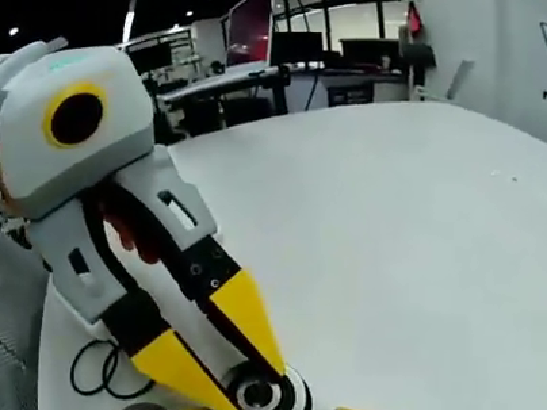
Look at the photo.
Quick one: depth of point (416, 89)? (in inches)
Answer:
79.7in
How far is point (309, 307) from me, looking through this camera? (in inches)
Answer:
6.6in
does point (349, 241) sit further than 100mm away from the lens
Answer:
yes
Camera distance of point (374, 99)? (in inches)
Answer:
82.8in
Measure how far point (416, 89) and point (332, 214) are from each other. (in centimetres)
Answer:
231.0cm
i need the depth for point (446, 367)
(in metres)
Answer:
0.117m
